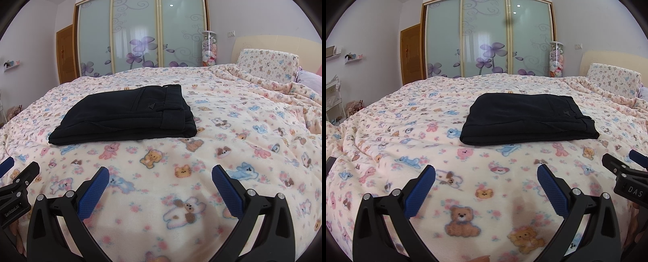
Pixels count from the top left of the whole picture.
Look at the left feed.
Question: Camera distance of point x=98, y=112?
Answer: 27.7cm

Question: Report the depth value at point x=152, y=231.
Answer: 8.3cm

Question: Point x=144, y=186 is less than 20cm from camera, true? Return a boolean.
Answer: true

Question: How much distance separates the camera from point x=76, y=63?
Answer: 172.8cm

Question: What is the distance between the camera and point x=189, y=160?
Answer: 17.3cm

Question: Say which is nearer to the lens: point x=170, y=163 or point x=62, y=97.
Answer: point x=170, y=163

